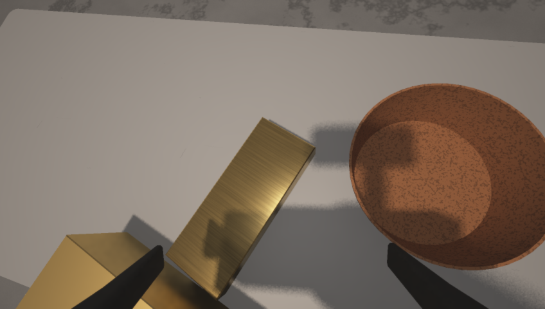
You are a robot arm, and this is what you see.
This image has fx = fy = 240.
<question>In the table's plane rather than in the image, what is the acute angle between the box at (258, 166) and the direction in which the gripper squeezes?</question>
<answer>roughly 55 degrees</answer>
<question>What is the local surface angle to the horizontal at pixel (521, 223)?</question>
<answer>roughly 78 degrees</answer>
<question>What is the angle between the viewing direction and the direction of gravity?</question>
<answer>roughly 19 degrees</answer>
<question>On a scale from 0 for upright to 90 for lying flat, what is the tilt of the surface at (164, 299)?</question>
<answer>roughly 0 degrees</answer>
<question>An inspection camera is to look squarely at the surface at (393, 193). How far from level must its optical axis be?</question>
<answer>roughly 90 degrees</answer>
